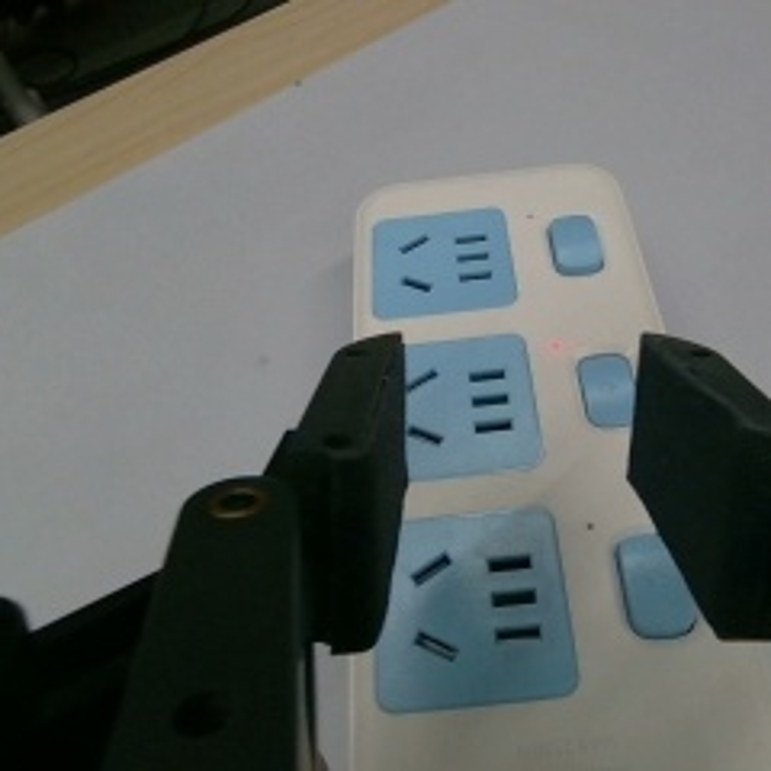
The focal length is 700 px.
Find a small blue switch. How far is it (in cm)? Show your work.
Pixel: (660, 602)
Edge pixels: (626, 540), (674, 638)
Span in pixels = √((674 − 626)² + (638 − 540)²) = 109 px
True span ≈ 1.8 cm
Depth = focal length × true span ÷ span in pixels = 700 × 1.8 ÷ 109 = 11.6 cm
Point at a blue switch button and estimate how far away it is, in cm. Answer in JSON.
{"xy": [602, 371], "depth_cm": 14.9}
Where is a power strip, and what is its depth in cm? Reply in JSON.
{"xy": [550, 666], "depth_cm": 11.7}
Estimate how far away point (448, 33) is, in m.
0.281
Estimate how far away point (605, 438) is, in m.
0.141
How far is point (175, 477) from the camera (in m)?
0.177
